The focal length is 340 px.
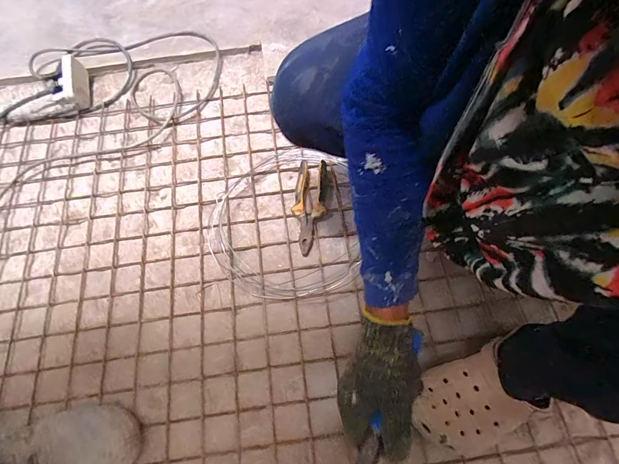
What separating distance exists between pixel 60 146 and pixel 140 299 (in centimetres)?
43.8

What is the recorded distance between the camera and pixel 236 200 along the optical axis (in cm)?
68.3

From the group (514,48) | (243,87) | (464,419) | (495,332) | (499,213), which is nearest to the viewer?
(514,48)

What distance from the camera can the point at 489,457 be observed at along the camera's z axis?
1.652ft

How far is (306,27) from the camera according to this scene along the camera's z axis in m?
0.847

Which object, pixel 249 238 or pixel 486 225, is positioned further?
pixel 249 238

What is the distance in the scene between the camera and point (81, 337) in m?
0.586

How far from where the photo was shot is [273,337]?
0.577 meters

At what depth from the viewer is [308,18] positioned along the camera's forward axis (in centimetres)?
85.4

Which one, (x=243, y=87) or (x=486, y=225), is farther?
(x=243, y=87)

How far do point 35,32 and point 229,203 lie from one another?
757 millimetres

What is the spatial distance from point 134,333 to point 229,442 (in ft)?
0.801

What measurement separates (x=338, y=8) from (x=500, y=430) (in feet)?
3.144

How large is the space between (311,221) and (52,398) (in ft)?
1.709

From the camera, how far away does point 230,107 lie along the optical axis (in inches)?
30.97

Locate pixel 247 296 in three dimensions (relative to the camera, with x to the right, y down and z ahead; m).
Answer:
(-0.112, 0.116, 0.606)

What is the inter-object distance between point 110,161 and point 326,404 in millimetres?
663

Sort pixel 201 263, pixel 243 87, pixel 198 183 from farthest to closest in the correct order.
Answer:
pixel 243 87
pixel 198 183
pixel 201 263

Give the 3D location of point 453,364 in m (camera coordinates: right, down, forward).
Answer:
(0.216, 0.200, 0.506)

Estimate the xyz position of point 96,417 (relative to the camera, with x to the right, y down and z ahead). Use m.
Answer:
(-0.313, 0.273, 0.495)

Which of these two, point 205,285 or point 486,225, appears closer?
point 486,225

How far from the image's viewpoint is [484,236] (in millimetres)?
286

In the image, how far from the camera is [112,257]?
0.645m
